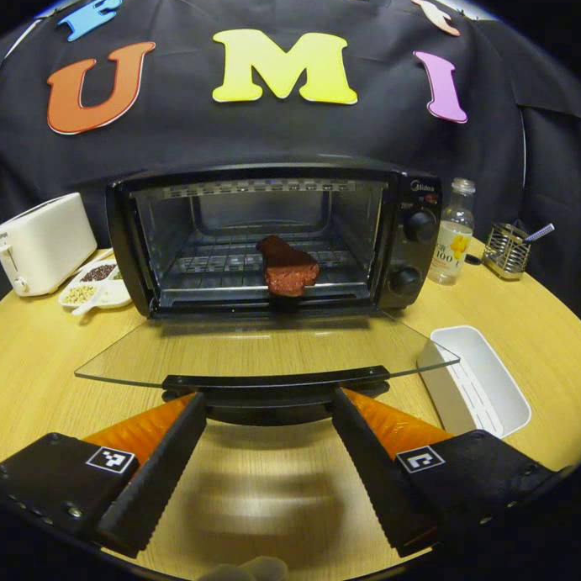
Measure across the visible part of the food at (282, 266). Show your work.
Actual span ~ 6.2 cm
Endpoints: (263, 271), (314, 259)
Span in pixels = sqrt((314 - 263)**2 + (271 - 259)**2) = 52 px
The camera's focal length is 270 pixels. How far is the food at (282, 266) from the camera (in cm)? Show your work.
Distance from the camera = focal length * actual span / span in pixels = 270 * 6.2 / 52 = 32.2 cm
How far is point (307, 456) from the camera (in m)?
0.170
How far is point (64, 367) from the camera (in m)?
0.241
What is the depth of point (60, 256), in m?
0.394
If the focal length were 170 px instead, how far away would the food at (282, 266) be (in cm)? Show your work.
Distance from the camera = focal length * actual span / span in pixels = 170 * 6.2 / 52 = 20.3 cm
